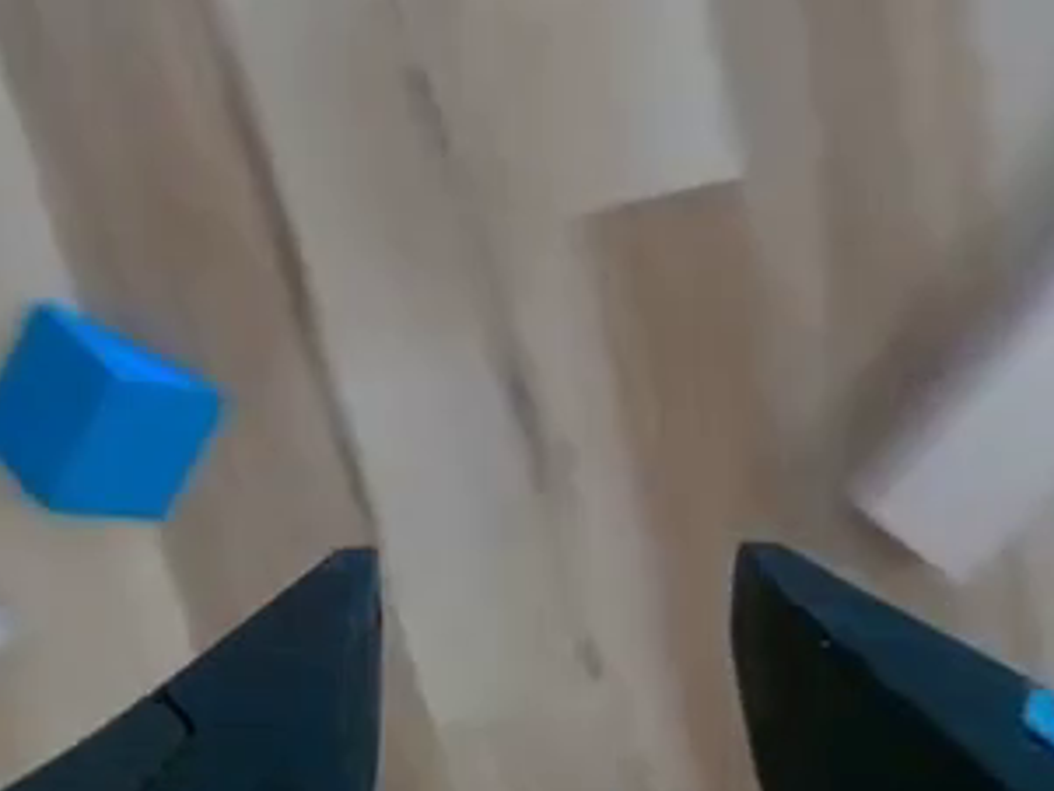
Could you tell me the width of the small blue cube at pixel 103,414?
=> 1.6 inches
